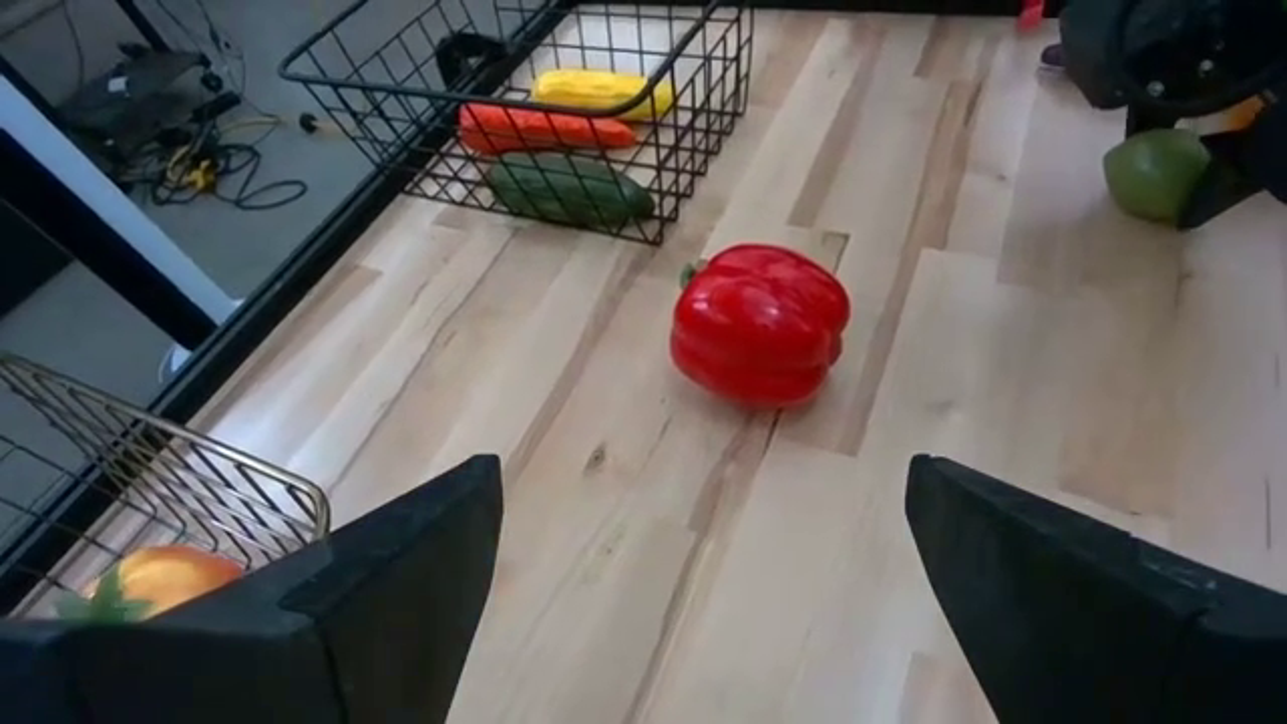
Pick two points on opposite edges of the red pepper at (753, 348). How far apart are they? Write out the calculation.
Real span ≈ 8.2 cm
Edge pixels: (740, 404), (778, 246)
Span in pixels = √((778 − 740)² + (404 − 246)²) = 163 px
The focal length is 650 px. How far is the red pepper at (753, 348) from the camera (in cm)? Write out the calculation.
Distance = focal length × real span ÷ span in pixels = 650 × 8.2 ÷ 163 = 32.7 cm
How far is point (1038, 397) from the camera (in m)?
0.326
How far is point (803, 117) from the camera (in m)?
0.498
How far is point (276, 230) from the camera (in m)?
2.129
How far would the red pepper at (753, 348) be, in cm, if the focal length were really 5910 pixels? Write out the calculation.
Distance = focal length × real span ÷ span in pixels = 5910 × 8.2 ÷ 163 = 297.3 cm
